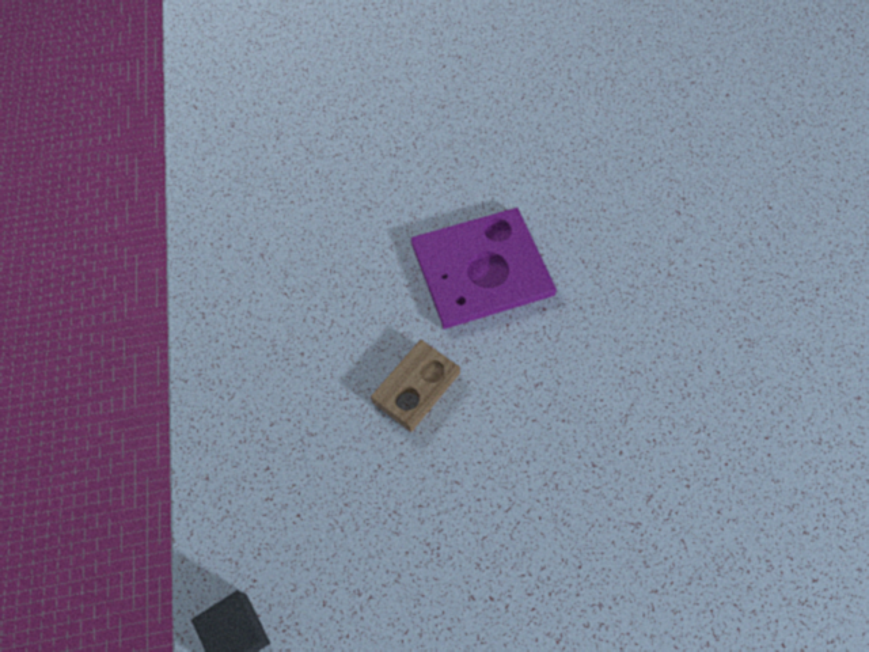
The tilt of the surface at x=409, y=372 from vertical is 90°.
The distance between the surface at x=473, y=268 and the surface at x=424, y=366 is 10.6 centimetres.
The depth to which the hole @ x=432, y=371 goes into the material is 0.5 centimetres.
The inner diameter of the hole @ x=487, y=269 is 3.7 centimetres.
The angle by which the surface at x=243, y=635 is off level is 0°.
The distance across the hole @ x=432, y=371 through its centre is 2.1 centimetres.
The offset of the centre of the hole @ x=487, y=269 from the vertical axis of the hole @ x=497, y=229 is 4.3 centimetres.
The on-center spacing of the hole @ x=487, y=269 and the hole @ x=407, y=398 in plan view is 13.8 centimetres.
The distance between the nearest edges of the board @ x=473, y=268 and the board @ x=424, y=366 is 2.3 centimetres.
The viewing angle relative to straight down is 27°.
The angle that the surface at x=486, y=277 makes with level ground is 0°.
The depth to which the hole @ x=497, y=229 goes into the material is 1.0 centimetres.
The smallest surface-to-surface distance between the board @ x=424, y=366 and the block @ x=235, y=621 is 16.6 centimetres.
